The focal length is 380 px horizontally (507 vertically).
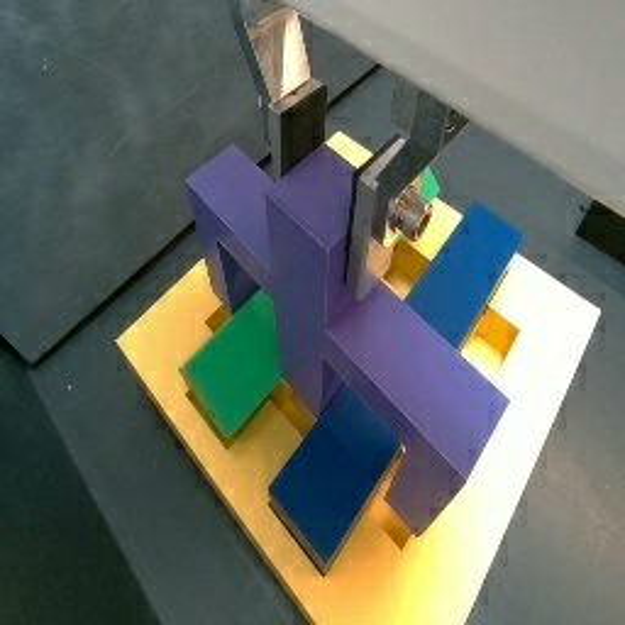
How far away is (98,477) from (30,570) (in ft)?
0.302

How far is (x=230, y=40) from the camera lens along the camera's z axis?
1.243ft

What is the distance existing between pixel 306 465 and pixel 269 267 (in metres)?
0.074

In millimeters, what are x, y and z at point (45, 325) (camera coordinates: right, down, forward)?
(-208, 6, 303)

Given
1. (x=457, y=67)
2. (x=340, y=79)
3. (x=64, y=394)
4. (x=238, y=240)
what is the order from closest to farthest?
(x=457, y=67)
(x=238, y=240)
(x=64, y=394)
(x=340, y=79)

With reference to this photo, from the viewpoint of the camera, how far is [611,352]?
30.2 cm

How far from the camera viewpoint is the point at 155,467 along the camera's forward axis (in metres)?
0.267

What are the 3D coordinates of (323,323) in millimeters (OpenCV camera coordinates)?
(7, 2, 149)

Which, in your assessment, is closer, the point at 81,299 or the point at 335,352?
the point at 335,352

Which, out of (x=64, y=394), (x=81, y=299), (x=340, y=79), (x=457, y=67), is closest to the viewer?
(x=457, y=67)

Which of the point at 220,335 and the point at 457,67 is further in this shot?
the point at 220,335

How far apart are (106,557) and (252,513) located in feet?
0.329

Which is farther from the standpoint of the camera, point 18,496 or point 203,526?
point 203,526

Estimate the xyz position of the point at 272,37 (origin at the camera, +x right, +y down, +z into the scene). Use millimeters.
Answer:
(-10, -65, 119)

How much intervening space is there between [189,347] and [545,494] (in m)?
0.248

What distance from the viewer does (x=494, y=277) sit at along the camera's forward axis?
234 millimetres

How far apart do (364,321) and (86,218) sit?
27.1 cm

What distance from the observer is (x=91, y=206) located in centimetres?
31.8

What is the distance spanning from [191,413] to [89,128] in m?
0.215

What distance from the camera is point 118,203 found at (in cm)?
32.9

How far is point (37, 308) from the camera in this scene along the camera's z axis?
30.0cm

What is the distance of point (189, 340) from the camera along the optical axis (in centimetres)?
25.1

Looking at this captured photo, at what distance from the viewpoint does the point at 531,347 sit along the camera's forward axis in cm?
24.3
